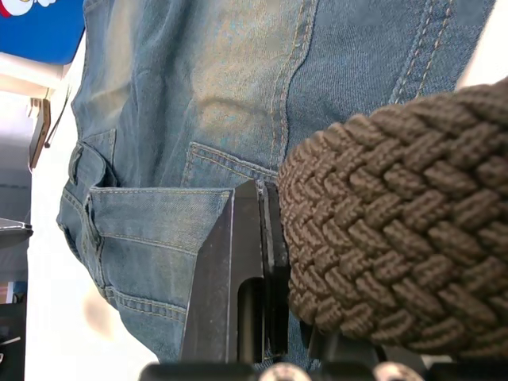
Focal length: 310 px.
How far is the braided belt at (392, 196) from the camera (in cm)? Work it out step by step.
True size ~ 4.4 cm
Edges: (392, 105), (392, 344)
Apparent size = 344 - 105 = 239 px
Distance = focal length * true size / apparent size = 310 * 4.4 / 239 = 5.7 cm
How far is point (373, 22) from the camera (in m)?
0.13
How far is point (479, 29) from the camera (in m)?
0.11
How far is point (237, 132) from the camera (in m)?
0.19
